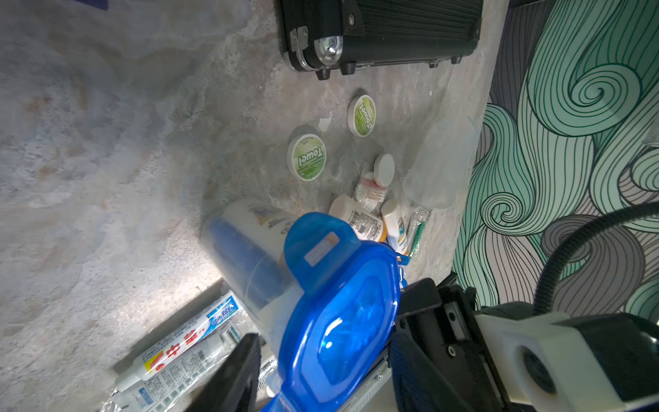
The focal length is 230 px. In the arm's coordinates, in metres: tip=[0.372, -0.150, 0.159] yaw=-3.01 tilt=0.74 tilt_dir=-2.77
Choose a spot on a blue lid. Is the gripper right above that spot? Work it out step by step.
Blue lid: at (344, 271)
Where the gripper would land: (311, 328)
Error right in the image ~ 0.021 m
Error up in the image ~ 0.018 m
Image right, in the arm's axes = (cos(yaw), sin(yaw)) = (cos(-3.01), sin(-3.01)) = (-0.991, -0.131)
Image up, in the arm's axes = (-sin(yaw), cos(yaw)) = (0.131, -0.991)
Move = error right * image right + error up * image up = 0.021 * (-0.991, -0.131) + 0.018 * (0.131, -0.991) = (-0.018, -0.021) m
Target = tip + move = (0.372, -0.150) + (-0.018, -0.021) = (0.354, -0.171) m
Length of the move = sqrt((-0.018)**2 + (-0.021)**2) = 0.028 m
Lined up (within 0.02 m)? 0.028 >= 0.02, so no
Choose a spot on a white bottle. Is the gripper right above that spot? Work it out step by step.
White bottle: at (367, 225)
Where the gripper would land: (311, 328)
Error right in the image ~ 0.189 m
Error up in the image ~ -0.038 m (measured parallel to the ground, though from here the point appears above the landing spot)
Image right, in the arm's axes = (cos(yaw), sin(yaw)) = (cos(-3.01), sin(-3.01)) = (-0.991, -0.131)
Image up, in the arm's axes = (-sin(yaw), cos(yaw)) = (0.131, -0.991)
Move = error right * image right + error up * image up = 0.189 * (-0.991, -0.131) + (-0.038) * (0.131, -0.991) = (-0.192, 0.013) m
Target = tip + move = (0.372, -0.150) + (-0.192, 0.013) = (0.180, -0.137) m
Length of the move = sqrt((-0.192)**2 + 0.013**2) = 0.192 m
Lined up (within 0.02 m)? 0.192 >= 0.02, so no
